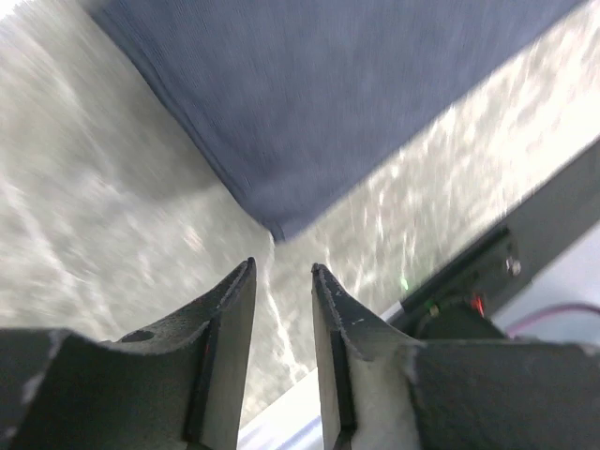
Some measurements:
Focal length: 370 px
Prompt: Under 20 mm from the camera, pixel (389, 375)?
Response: no

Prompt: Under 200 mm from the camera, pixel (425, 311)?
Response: no

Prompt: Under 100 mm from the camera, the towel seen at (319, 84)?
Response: no

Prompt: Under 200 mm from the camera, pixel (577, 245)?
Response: no

